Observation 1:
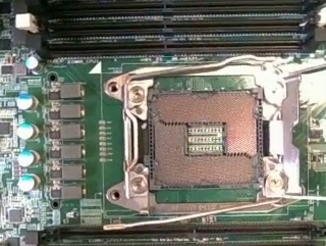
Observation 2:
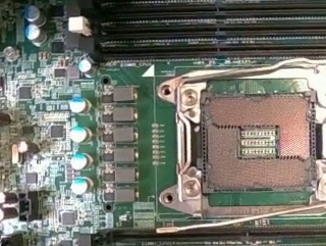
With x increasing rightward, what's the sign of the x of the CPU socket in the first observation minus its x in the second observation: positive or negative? negative
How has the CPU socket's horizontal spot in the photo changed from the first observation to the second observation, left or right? right
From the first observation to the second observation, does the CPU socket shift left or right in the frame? right
